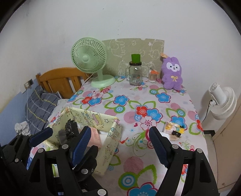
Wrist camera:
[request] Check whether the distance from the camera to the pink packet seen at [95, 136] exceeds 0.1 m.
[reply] Yes.
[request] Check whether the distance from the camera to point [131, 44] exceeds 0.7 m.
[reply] No.
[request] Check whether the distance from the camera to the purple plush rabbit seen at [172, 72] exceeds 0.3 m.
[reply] Yes.
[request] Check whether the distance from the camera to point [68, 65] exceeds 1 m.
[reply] No.
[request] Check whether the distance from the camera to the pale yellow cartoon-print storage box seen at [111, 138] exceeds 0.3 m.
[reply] No.
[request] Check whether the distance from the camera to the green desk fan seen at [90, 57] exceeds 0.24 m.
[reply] Yes.
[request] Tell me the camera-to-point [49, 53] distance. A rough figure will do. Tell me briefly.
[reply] Estimated at 0.67 m.
